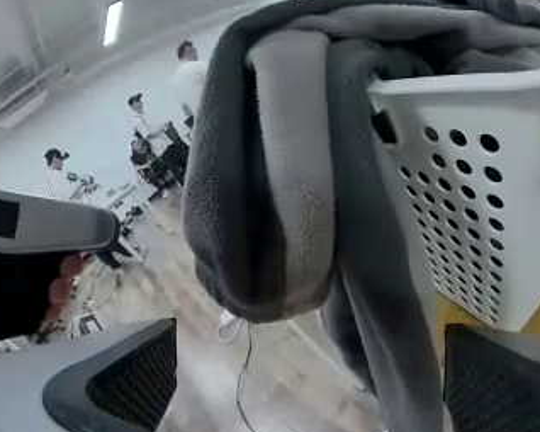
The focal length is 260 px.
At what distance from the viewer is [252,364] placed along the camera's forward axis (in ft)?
4.113

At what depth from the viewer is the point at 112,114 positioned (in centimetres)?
421.3

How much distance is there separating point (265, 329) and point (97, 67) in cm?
515.1

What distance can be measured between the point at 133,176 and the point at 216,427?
462.6 centimetres

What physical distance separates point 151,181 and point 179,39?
283.9 cm

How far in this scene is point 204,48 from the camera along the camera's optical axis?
4644mm

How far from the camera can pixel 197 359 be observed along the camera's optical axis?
1.455m

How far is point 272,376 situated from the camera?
1.149m

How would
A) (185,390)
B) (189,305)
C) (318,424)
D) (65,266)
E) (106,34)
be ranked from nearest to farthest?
(65,266), (318,424), (185,390), (189,305), (106,34)

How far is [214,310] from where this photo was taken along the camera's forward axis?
174.4 cm

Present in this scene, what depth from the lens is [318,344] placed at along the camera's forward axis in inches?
46.22

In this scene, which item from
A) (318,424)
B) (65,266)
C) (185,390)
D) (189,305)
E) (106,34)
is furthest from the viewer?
(106,34)

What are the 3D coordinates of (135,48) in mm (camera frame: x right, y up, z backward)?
(-2622, 3077, -4064)

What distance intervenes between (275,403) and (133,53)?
18.261ft

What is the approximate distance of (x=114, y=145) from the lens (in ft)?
14.255

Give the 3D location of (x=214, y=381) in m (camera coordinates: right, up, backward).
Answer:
(-0.315, -0.897, -1.274)

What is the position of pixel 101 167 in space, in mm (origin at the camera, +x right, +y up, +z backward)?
(-3111, 843, -4297)

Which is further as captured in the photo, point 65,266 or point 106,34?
point 106,34

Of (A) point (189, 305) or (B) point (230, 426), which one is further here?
(A) point (189, 305)

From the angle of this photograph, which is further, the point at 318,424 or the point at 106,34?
the point at 106,34

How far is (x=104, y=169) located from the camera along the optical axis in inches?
170.61

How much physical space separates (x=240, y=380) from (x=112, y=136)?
185.34 inches

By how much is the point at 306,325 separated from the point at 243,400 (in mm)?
485
